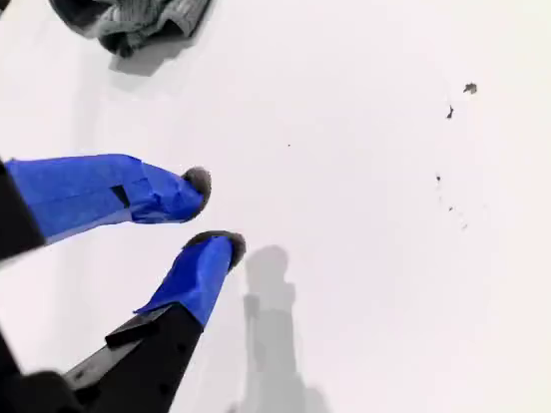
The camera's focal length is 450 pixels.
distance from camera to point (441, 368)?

Maybe 12.0 cm.

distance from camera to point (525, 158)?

Maybe 12.2 cm.

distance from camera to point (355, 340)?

Maybe 13.7 cm.

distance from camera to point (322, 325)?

Maybe 14.6 cm.

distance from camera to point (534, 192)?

Maybe 11.8 cm.

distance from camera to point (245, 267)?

Maybe 17.4 cm.

